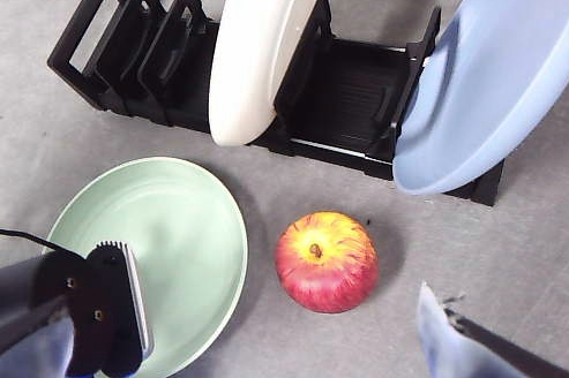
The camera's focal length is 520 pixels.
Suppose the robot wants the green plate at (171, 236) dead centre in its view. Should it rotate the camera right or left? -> left
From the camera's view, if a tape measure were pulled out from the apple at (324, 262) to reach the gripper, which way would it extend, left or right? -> left
